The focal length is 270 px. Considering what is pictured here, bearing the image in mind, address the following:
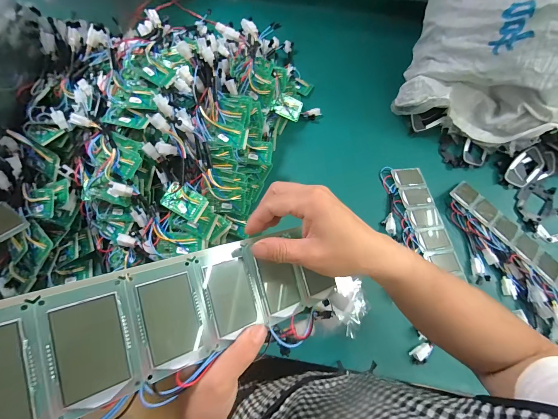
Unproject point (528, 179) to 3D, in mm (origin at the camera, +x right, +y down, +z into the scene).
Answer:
(571, -68, 627)

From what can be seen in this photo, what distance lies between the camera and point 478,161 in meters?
0.644

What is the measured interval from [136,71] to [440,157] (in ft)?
2.233

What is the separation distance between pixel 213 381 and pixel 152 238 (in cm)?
33.4

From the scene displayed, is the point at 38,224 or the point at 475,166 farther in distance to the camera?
the point at 475,166

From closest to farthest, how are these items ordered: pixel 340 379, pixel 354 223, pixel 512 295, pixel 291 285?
pixel 354 223, pixel 291 285, pixel 340 379, pixel 512 295

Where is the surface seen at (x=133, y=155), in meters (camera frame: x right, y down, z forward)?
(-0.254, -0.094, 0.480)

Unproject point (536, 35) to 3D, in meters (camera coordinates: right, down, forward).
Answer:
(0.452, -0.306, 0.482)

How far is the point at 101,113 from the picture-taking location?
1.652 ft

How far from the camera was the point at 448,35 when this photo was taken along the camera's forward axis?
1.865 ft

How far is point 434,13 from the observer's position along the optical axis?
625mm

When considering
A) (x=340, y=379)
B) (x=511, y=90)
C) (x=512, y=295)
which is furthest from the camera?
(x=511, y=90)

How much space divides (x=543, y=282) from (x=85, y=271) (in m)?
0.873

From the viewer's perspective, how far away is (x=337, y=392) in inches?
15.57

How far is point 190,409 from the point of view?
207 mm

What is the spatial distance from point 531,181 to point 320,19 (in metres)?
0.695

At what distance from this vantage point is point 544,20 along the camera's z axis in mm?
466

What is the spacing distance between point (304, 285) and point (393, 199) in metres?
0.417

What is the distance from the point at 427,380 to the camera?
47.7 centimetres

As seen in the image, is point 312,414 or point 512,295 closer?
point 312,414

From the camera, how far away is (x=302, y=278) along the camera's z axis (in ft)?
0.896

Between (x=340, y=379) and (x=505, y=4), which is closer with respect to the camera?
(x=340, y=379)
